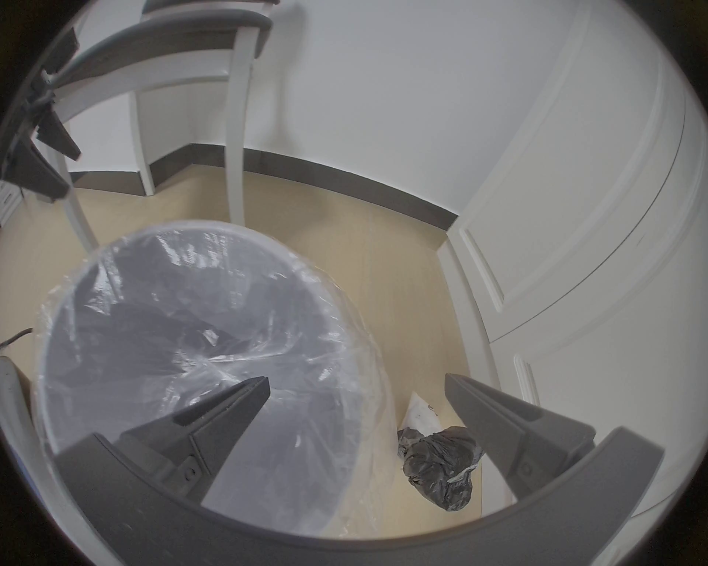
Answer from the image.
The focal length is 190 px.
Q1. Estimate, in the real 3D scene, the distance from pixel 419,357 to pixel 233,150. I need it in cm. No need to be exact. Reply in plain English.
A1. In the real scene, pixel 419,357 and pixel 233,150 are separated by 52 centimeters, point to point.

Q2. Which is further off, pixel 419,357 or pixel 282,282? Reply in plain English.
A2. Comparing pixel 419,357 with pixel 282,282, the object at greater depth is pixel 419,357.

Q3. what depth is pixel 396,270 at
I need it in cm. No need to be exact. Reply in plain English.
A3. As far as I can tell, pixel 396,270 is 54 centimeters from the camera.

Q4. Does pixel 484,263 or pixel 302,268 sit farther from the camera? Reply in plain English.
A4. In terms of distance to the camera, between pixel 484,263 and pixel 302,268 the larger belongs to pixel 484,263.

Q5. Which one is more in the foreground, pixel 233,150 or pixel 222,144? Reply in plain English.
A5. Depth-wise, of pixel 233,150 and pixel 222,144, the nearer is pixel 233,150.

